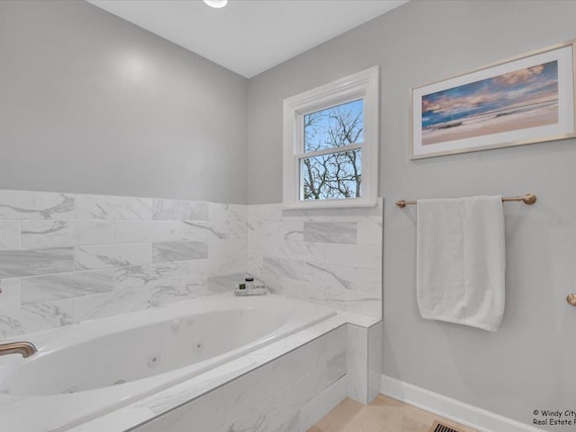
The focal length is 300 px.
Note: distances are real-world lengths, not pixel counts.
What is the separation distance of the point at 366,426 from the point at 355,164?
1.71 m

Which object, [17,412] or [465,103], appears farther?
[465,103]

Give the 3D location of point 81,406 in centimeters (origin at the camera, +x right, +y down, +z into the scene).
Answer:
(-72, 66, 103)

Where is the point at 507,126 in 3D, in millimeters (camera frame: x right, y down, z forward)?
(1164, -473, 1628)

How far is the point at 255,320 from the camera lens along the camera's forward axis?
2.34 metres

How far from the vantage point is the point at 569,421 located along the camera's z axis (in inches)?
58.2

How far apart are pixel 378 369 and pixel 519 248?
1136 mm

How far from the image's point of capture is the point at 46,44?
176 cm

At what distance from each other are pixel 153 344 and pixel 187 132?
1626mm

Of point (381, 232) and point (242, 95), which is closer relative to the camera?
point (381, 232)

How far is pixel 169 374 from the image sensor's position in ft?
4.11

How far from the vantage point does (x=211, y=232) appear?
2616 mm

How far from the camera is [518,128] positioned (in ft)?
5.24

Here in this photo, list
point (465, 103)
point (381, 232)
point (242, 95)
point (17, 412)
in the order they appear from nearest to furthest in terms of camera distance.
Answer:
1. point (17, 412)
2. point (465, 103)
3. point (381, 232)
4. point (242, 95)

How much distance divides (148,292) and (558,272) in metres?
2.45

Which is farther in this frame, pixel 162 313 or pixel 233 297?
pixel 233 297

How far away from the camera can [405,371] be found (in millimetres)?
1976

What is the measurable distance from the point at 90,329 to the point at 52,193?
33.2 inches

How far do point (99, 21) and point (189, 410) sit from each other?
2.38 meters

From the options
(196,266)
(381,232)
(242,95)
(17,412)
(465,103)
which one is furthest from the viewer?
(242,95)

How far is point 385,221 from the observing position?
2081 mm

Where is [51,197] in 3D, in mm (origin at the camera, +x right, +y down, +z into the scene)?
(-1415, -109, 1758)

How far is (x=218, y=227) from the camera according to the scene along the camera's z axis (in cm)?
268
